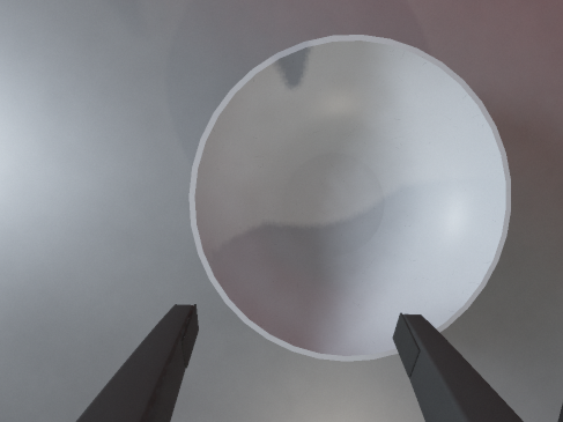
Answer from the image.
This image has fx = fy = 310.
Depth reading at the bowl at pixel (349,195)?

about 8.4 inches

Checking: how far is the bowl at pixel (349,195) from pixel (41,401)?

about 10.0 inches

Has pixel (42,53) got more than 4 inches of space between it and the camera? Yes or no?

yes

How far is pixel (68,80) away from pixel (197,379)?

about 8.6 inches

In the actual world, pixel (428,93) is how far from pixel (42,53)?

about 9.6 inches

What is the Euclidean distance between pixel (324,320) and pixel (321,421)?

about 3.4 inches

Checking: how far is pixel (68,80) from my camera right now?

about 8.1 inches

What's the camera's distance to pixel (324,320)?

about 7.4 inches

